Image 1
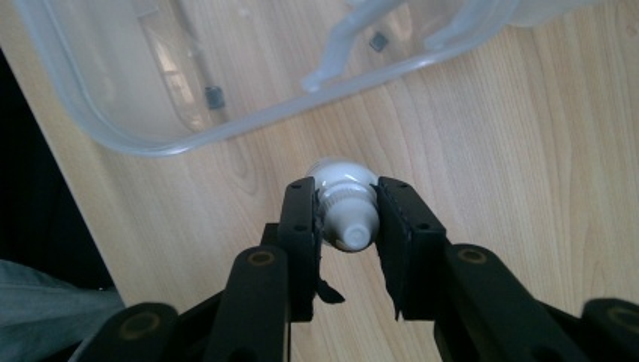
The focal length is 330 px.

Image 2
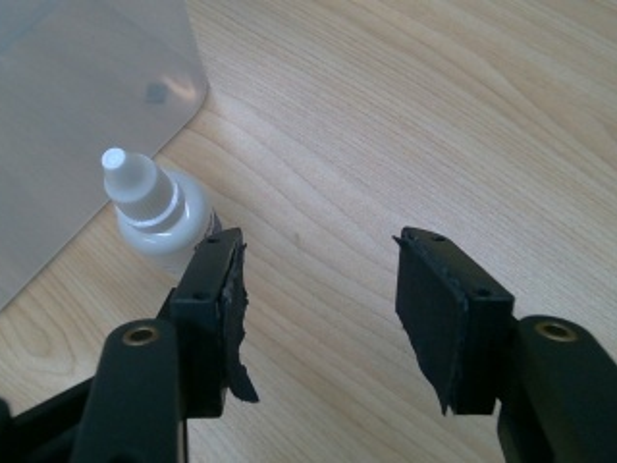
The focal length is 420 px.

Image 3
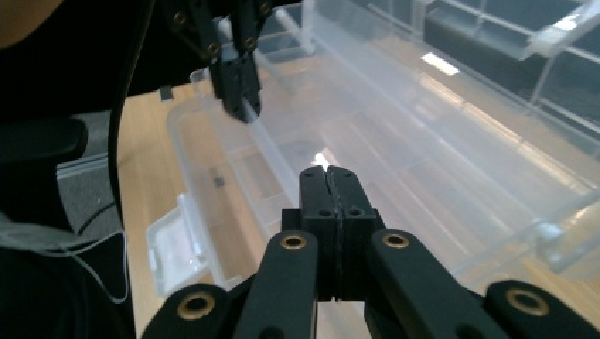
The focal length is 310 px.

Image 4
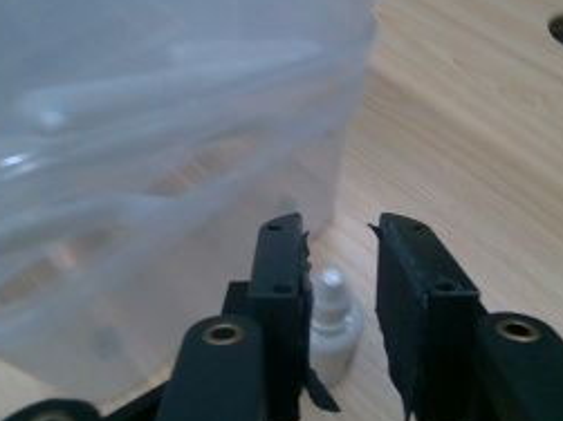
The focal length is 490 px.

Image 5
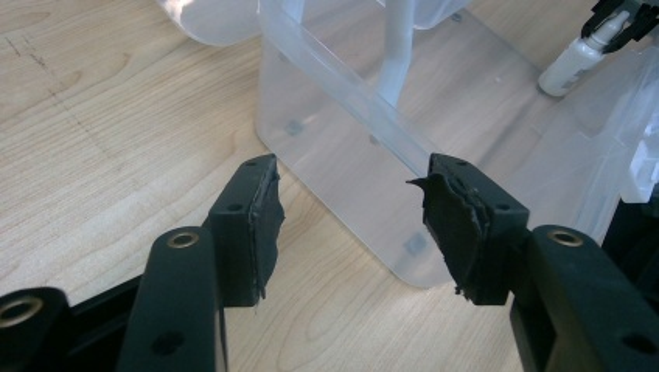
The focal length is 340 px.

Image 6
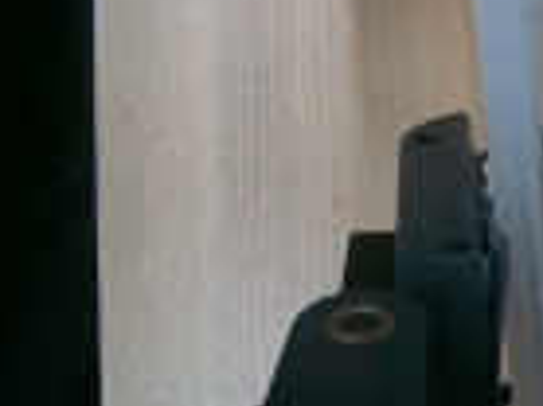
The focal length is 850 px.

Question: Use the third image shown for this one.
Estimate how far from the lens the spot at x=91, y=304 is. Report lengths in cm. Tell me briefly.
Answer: From where the picture was taken, the spot at x=91, y=304 is about 32.9 cm away.

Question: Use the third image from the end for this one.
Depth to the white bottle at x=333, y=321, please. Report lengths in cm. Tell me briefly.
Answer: Relative to the camera, the white bottle at x=333, y=321 sits at a depth of 17.4 cm.

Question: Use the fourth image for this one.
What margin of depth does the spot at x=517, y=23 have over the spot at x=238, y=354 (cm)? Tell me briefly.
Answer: The difference in camera distance, the spot at x=517, y=23 minus the spot at x=238, y=354, is 31.1 cm.

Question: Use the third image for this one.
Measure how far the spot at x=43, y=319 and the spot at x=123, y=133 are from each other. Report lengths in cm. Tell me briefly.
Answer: The distance from the spot at x=43, y=319 to the spot at x=123, y=133 is 27.2 cm.

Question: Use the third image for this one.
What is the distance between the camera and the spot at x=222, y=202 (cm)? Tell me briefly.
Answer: The camera is separated from the spot at x=222, y=202 by 37.2 cm.

